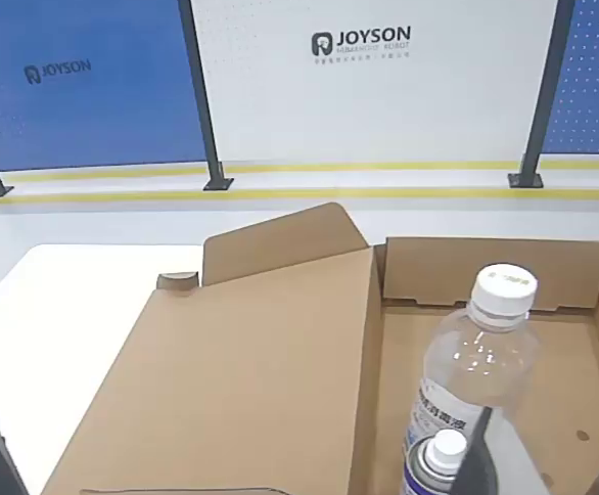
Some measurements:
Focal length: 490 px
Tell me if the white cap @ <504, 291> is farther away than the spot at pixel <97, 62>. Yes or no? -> No
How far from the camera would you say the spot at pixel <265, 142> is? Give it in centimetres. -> 262.3cm
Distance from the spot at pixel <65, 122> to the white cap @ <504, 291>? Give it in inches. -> 113.5in
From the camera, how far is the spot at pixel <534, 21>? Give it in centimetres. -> 219.8cm
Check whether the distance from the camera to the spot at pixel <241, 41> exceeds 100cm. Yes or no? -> Yes
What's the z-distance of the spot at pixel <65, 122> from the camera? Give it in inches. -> 106.8in
